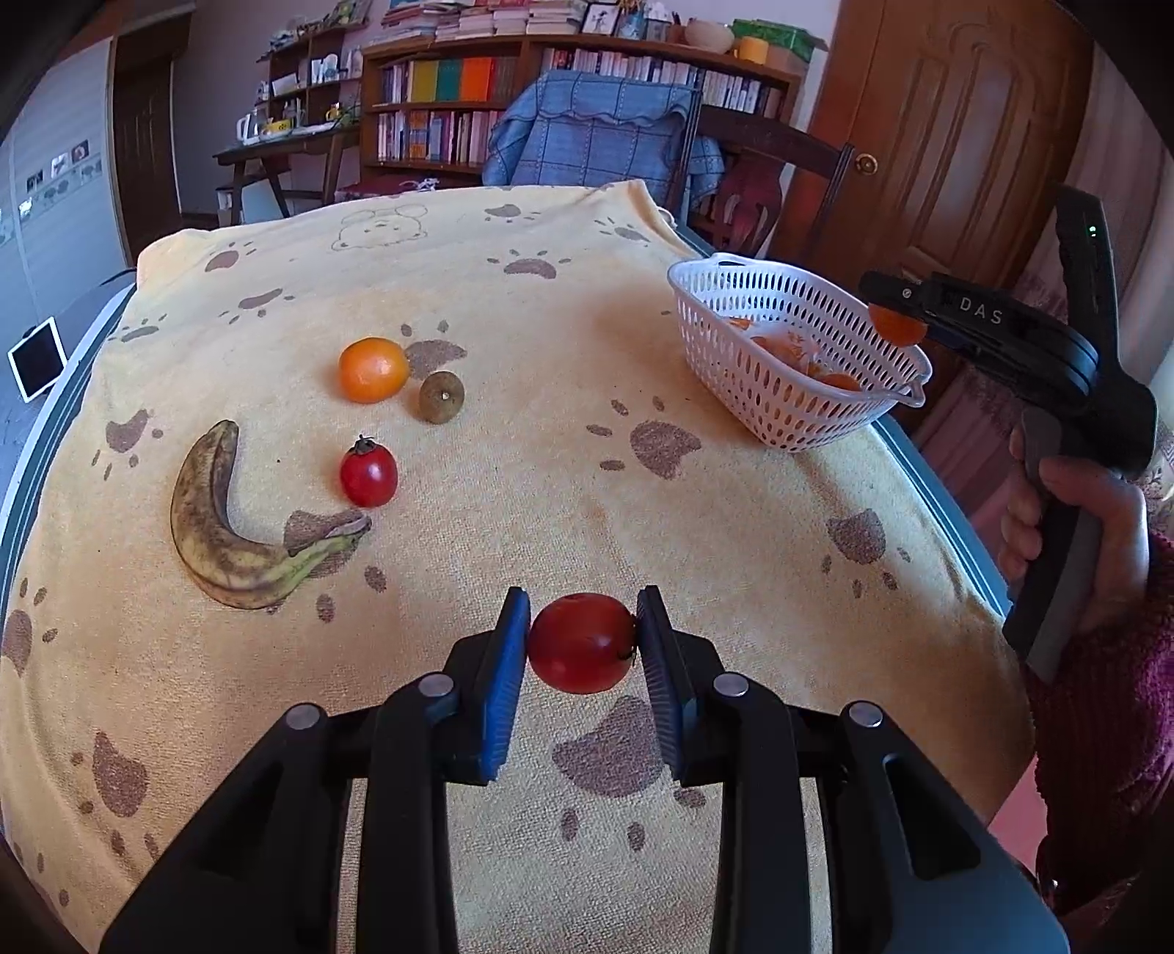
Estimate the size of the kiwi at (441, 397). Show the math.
Real size ≈ 2.9 cm
Endpoints: (441, 371), (441, 424)
Size in the image = 424 - 371 = 53 px
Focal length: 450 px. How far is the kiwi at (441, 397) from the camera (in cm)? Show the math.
Distance from the camera = focal length * real size / size in the image = 450 * 2.9 / 53 = 24.6 cm
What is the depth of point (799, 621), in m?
0.198
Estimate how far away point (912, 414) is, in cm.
131.4
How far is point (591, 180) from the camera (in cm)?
101.3
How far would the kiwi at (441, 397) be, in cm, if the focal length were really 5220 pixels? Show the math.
Distance from the camera = focal length * real size / size in the image = 5220 * 2.9 / 53 = 285.6 cm
